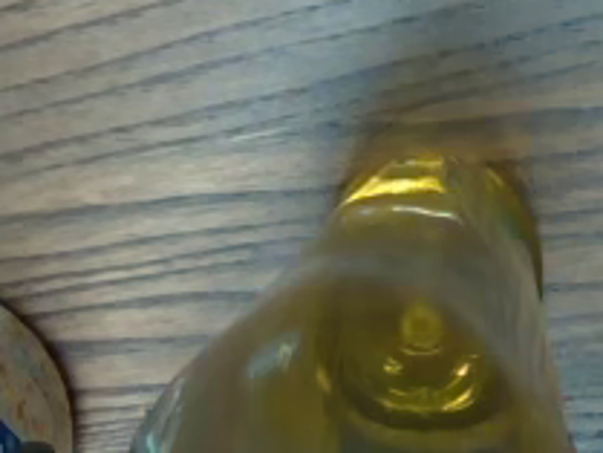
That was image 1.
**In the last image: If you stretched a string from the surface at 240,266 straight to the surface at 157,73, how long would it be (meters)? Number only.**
0.05

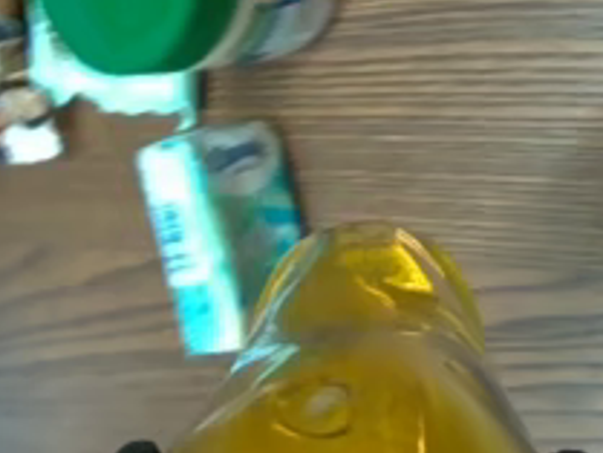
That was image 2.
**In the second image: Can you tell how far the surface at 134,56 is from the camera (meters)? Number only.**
0.28

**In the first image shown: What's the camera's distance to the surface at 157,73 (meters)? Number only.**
0.20

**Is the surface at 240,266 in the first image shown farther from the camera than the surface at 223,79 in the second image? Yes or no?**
no

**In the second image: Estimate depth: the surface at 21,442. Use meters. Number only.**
0.49

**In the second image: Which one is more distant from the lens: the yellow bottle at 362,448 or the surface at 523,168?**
surface at 523,168

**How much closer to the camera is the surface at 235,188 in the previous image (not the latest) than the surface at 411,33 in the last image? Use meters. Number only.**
0.11

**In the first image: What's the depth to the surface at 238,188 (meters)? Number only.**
0.20

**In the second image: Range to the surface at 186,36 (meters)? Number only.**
0.27

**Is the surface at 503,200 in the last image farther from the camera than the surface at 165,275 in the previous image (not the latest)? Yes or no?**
yes

